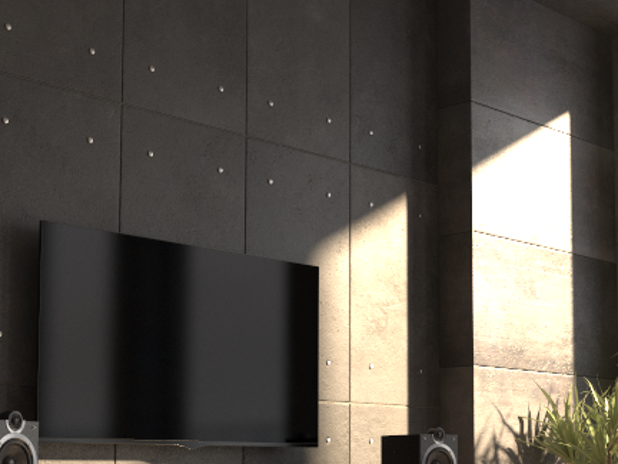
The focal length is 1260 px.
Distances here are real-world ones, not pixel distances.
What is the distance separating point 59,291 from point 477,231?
214 cm

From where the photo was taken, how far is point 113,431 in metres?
4.28

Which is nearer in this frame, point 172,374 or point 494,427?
point 172,374

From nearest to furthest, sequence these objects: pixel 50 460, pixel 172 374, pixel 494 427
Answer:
pixel 50 460, pixel 172 374, pixel 494 427

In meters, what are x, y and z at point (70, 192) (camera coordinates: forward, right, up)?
(4.40, -0.81, 0.13)

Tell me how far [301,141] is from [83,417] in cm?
158

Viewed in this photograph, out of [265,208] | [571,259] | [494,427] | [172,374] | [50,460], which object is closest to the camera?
[50,460]

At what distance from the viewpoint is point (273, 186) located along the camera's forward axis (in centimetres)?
508

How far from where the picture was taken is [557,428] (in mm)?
5794

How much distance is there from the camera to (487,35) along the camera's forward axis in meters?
5.89

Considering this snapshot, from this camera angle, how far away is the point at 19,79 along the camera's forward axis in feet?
14.2

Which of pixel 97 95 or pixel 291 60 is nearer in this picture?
pixel 97 95

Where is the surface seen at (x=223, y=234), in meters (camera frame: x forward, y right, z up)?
(4.86, -0.32, -0.01)

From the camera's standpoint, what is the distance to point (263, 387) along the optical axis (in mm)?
4781

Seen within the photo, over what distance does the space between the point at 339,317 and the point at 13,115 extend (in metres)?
1.62

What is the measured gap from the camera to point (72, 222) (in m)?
4.39

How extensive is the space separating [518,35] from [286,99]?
145 centimetres

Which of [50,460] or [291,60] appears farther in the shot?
[291,60]

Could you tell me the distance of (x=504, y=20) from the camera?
19.7 feet

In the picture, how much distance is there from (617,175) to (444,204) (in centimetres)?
125

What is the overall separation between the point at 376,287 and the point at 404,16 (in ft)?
4.14

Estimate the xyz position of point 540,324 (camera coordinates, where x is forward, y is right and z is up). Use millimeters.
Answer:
(5904, 1093, -435)

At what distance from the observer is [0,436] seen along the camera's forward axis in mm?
3529
